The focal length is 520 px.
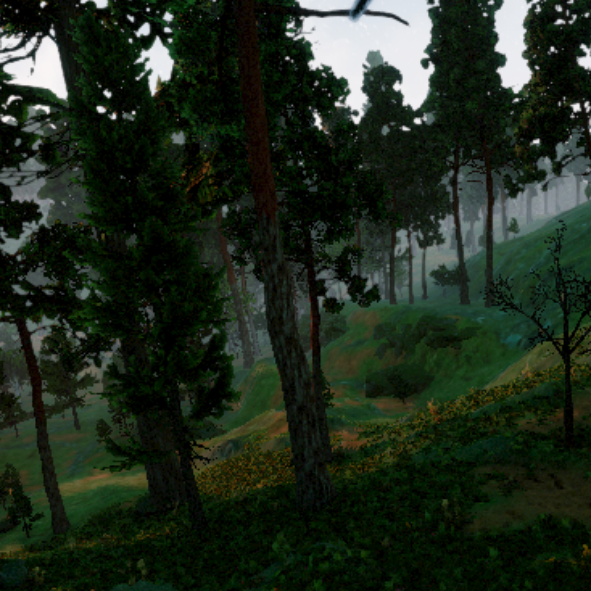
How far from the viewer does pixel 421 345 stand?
56.4 m

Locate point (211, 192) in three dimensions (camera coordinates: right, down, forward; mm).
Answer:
(-3695, -4642, 24954)

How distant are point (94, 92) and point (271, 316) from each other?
8.65m

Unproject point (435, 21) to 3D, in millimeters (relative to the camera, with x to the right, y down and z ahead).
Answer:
(15070, -28539, 55872)

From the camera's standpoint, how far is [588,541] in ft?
31.4

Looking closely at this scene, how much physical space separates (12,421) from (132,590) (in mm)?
73120

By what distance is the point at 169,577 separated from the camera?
13118mm

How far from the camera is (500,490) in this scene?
13.3 m

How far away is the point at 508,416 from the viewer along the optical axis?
62.0 feet

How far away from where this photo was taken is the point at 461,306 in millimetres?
63008

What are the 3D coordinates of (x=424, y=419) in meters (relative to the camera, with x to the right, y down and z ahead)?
(7.04, 6.74, 26.77)

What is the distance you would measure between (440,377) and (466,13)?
3759 centimetres

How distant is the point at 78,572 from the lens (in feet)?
53.8

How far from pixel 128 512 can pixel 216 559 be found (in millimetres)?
21588

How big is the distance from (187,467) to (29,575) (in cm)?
612

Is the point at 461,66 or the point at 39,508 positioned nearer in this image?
the point at 39,508

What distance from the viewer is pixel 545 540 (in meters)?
9.70

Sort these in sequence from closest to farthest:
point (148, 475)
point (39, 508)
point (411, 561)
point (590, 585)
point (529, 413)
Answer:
point (590, 585), point (411, 561), point (529, 413), point (148, 475), point (39, 508)

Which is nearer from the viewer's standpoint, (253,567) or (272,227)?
(253,567)

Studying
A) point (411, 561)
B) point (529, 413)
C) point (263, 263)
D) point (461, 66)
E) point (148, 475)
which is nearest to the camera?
point (411, 561)

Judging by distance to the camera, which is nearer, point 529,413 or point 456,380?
point 529,413

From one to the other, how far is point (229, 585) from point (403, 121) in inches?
2539

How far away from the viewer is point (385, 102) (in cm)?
6430
